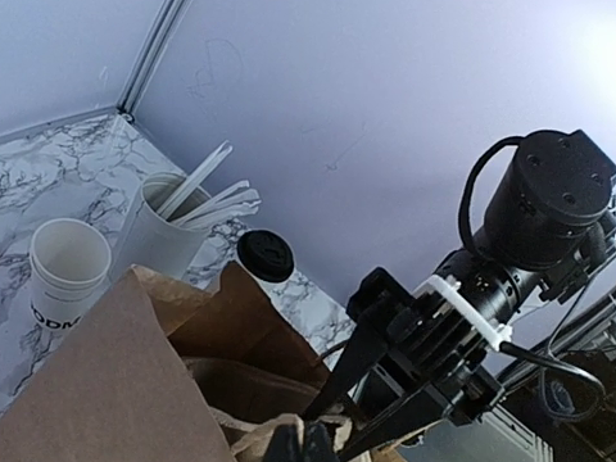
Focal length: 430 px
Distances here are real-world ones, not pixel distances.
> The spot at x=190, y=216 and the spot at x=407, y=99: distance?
41.2 cm
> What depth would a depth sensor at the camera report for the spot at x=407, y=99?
69.6 cm
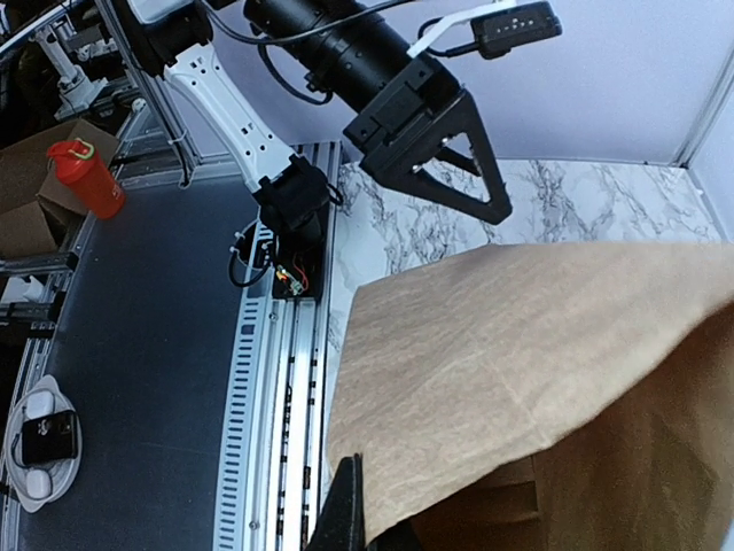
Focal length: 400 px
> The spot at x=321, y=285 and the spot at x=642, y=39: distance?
64.8 cm
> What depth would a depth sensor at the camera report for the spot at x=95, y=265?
61.7 cm
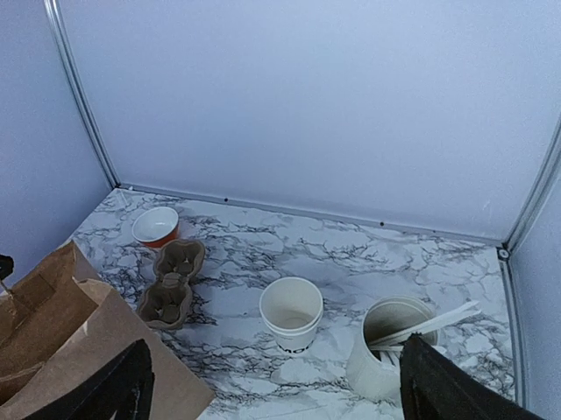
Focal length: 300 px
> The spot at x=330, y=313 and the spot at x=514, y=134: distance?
49.9 cm
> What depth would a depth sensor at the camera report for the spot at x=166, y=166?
82.4 cm
